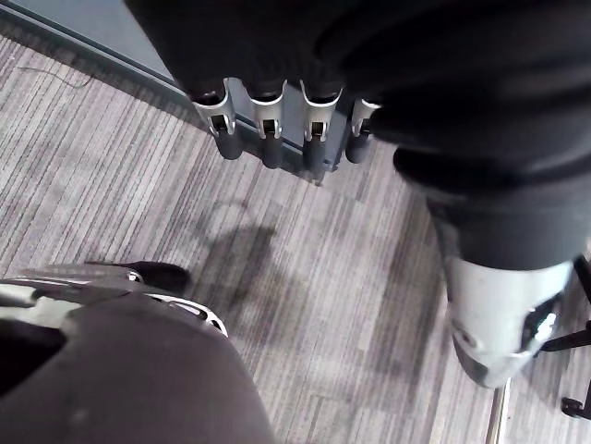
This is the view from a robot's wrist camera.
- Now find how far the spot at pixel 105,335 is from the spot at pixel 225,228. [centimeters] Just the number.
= 44.1
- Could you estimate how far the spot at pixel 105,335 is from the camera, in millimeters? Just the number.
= 149
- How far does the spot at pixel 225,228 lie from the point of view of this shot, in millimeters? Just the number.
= 581
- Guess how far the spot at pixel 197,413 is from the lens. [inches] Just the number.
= 5.1
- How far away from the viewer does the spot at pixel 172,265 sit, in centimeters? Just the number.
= 54.4
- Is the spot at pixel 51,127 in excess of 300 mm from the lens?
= Yes
